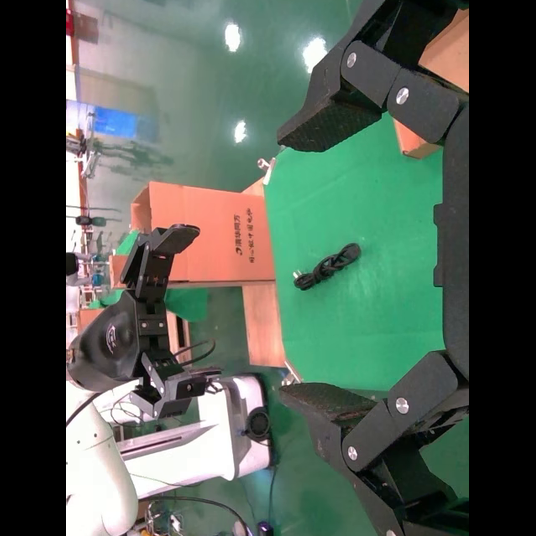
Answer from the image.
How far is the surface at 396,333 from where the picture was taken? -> 662 millimetres or so.
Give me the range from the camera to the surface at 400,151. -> Close to 657 millimetres.
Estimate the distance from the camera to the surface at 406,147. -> The camera is 599 millimetres from the surface at 406,147.
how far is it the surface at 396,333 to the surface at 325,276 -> Best guess: 197 millimetres.
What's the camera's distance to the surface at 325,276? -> Looks like 788 millimetres.
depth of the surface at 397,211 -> Roughly 661 millimetres.
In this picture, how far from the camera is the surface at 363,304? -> Approximately 726 millimetres.
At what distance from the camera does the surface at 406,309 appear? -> 642 millimetres or so.
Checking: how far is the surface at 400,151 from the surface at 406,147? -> Roughly 60 millimetres in a straight line.
